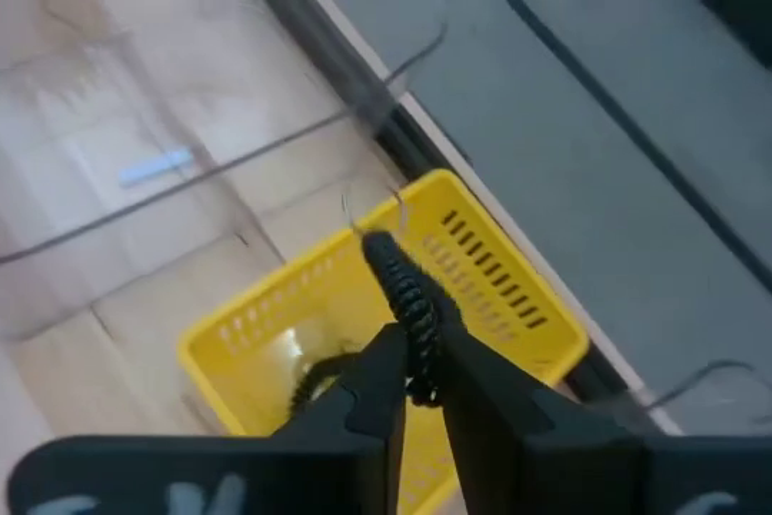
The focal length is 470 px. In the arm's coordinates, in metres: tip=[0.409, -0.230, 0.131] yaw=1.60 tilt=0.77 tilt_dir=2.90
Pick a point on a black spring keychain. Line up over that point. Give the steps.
Black spring keychain: at (409, 309)
Spot straight below the gripper: (329, 396)
Offset right in the image ≈ -0.004 m
Offset up in the image ≈ 0.007 m
Image right, in the arm's axes = (cos(yaw), sin(yaw)) = (cos(1.60), sin(1.60)) = (-0.029, 1.000)
Image up, in the arm's axes = (-sin(yaw), cos(yaw)) = (-1.000, -0.029)
Move = offset right × image right + offset up × image up = -0.004 × (-0.029, 1.000) + 0.007 × (-1.000, -0.029) = (-0.007, -0.004) m
Target = tip + move = (0.409, -0.230) + (-0.007, -0.004) = (0.402, -0.234) m
Length of the move = √((-0.007)² + (-0.004)²) = 0.008 m
Already lined up (within 0.02 m)? 0.008 < 0.02, so yes
